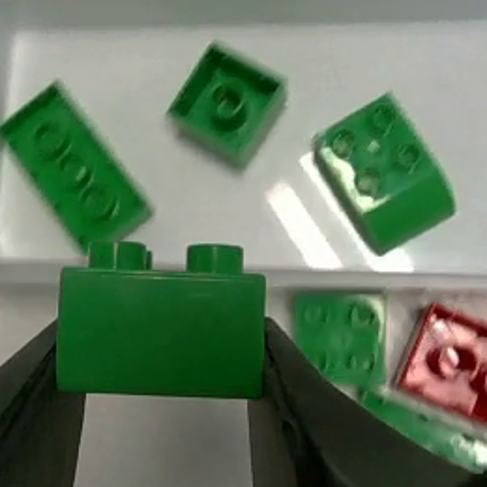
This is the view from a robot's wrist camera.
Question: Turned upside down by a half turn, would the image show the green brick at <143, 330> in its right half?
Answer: yes

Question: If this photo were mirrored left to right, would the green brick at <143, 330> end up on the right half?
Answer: yes

